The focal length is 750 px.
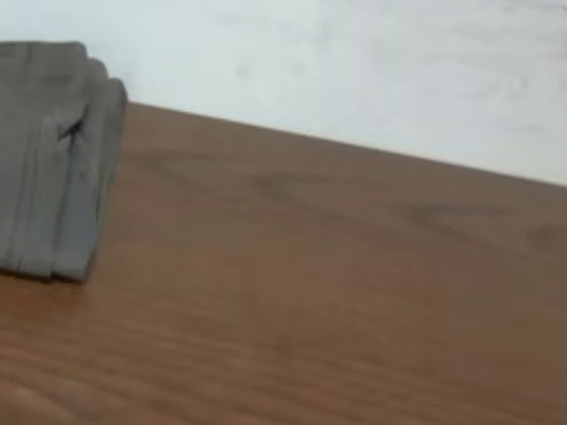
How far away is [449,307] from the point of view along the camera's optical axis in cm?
45.8

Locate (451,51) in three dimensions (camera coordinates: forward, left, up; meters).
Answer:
(0.596, -0.125, 0.123)

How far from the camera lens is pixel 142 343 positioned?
361mm

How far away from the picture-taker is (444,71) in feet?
1.981

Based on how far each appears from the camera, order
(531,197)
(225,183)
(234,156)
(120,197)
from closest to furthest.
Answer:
1. (120,197)
2. (225,183)
3. (234,156)
4. (531,197)

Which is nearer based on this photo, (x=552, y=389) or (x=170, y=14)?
(x=552, y=389)

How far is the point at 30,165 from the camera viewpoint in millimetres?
412

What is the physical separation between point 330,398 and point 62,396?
12.8cm

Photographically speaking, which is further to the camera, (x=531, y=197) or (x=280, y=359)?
(x=531, y=197)

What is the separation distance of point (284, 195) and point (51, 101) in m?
0.173

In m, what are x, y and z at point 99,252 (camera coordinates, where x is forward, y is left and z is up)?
(0.415, 0.106, -0.023)

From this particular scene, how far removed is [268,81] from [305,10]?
61 millimetres

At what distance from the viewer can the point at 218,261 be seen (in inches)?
17.27

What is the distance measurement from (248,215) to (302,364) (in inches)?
5.45

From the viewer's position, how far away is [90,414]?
12.33 inches

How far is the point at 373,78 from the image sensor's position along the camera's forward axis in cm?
60.2

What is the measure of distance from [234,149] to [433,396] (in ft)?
0.849

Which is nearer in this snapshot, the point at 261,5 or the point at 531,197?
the point at 261,5

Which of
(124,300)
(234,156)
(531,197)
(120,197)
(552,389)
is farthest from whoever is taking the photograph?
(531,197)

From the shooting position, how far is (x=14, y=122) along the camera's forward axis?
1.450ft

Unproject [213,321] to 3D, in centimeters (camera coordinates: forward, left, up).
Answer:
(39.0, 3.8, -5.7)

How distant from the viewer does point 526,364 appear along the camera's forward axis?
0.428 metres

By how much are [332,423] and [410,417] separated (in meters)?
0.042
